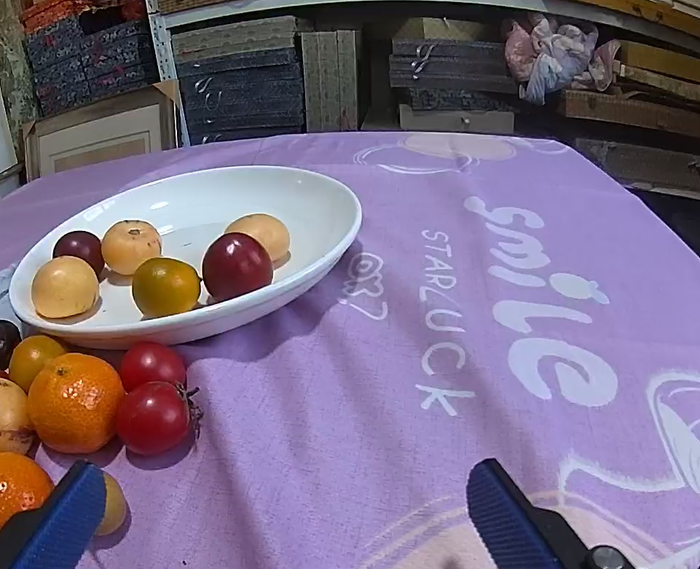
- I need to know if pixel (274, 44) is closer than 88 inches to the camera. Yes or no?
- yes
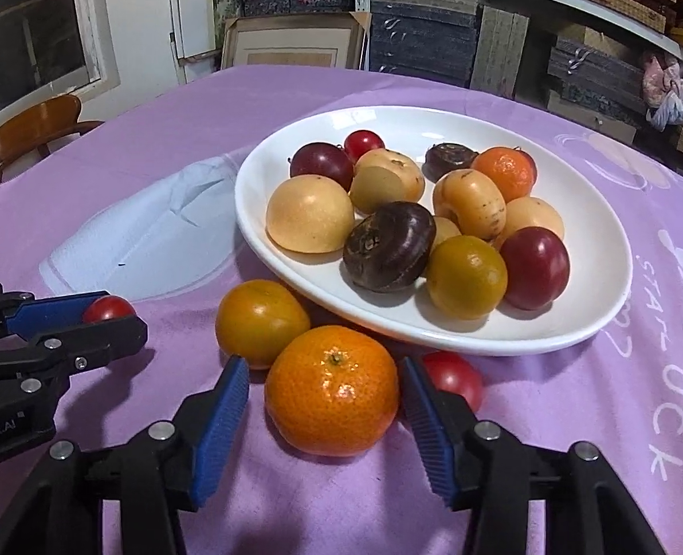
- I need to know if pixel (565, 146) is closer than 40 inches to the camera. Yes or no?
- yes
